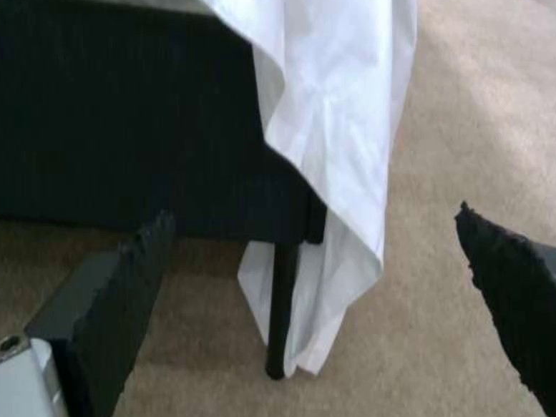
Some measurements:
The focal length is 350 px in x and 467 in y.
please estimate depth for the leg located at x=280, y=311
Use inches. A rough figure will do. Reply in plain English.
The leg located at x=280, y=311 sits about 15 inches away.
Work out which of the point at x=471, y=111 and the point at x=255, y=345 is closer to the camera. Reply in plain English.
The point at x=255, y=345 is closest.
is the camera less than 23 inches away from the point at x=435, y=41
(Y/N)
N
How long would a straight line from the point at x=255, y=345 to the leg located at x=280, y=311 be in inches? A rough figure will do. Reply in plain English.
About 4 inches, straight-line.
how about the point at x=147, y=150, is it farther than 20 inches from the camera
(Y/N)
N
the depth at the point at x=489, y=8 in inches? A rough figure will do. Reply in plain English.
68 inches or so.
